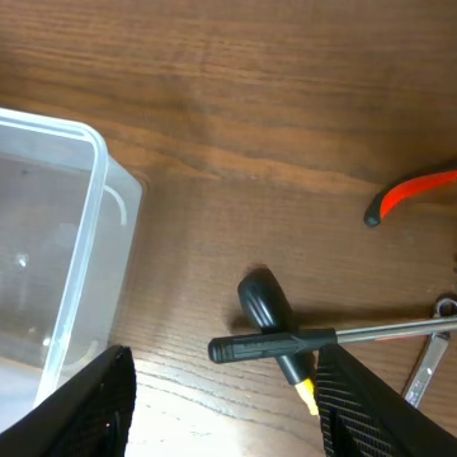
Which side of centre, right or left, is the only one the wrench at [446, 306] is present in? -> right
If the wrench at [446, 306] were slid left in the camera's view with the gripper held still, would the two get closer? -> yes
